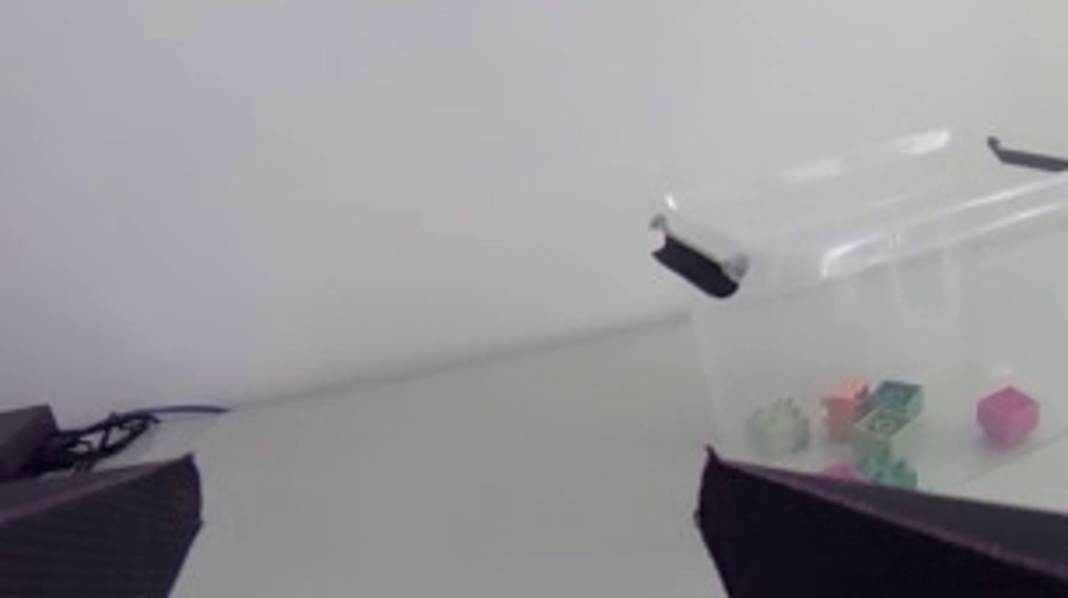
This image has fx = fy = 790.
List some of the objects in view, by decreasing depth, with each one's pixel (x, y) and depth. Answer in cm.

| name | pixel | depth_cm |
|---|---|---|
| green dice | [779, 431] | 38.6 |
| pink dice | [1006, 417] | 38.1 |
| green dice | [873, 438] | 38.1 |
| pink dice | [842, 407] | 37.4 |

